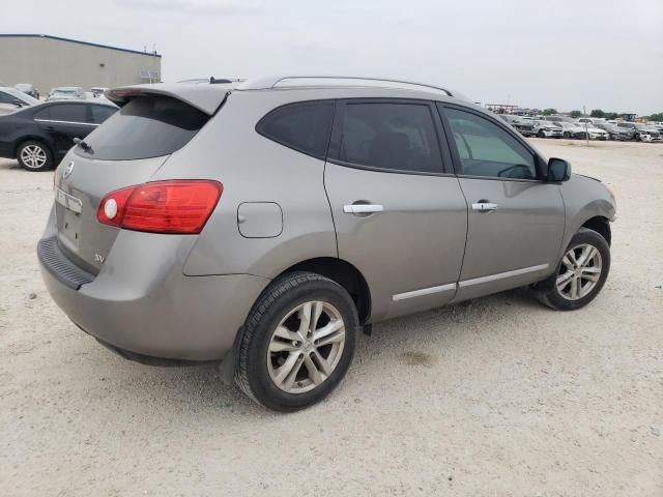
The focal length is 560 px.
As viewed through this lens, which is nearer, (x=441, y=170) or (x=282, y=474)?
(x=282, y=474)

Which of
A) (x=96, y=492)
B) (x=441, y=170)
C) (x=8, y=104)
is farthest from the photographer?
(x=8, y=104)

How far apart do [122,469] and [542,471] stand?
1.88 m

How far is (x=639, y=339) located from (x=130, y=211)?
11.8 ft

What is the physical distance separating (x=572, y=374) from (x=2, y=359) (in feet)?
11.5

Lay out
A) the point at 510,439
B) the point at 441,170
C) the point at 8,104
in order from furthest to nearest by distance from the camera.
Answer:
the point at 8,104, the point at 441,170, the point at 510,439

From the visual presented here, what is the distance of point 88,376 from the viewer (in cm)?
326

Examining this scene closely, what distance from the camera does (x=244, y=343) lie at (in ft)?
8.84

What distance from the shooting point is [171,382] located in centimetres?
325

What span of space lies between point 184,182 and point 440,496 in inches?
68.8

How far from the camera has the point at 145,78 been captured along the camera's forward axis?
7394 cm

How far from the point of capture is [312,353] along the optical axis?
295 centimetres

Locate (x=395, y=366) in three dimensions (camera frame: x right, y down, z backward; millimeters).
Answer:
(403, 744, -3547)

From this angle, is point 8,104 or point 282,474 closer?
point 282,474

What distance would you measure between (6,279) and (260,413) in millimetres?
2984

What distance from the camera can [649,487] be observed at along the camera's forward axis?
8.14 feet

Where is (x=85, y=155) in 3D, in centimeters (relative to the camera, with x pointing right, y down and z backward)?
(-132, -50, -301)

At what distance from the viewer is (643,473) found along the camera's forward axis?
2566mm

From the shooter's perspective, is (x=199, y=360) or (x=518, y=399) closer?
(x=199, y=360)

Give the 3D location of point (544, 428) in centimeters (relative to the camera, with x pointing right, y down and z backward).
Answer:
(110, 93, -289)

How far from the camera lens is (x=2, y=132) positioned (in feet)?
34.6

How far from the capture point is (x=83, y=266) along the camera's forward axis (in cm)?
277

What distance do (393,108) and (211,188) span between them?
1.36 metres
